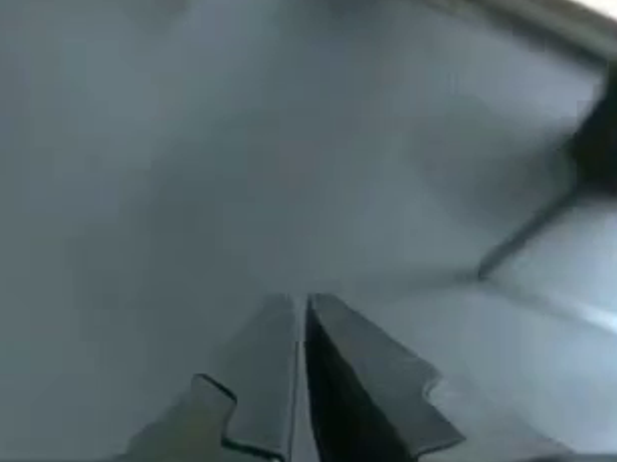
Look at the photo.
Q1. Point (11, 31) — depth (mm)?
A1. Approx. 425mm.

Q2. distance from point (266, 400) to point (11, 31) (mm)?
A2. Approx. 434mm.

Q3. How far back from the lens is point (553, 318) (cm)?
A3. Approx. 45.9cm.

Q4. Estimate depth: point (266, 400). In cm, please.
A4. Approx. 7.0cm.

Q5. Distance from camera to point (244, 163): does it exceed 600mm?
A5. No.

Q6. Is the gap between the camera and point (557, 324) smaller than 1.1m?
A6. Yes.

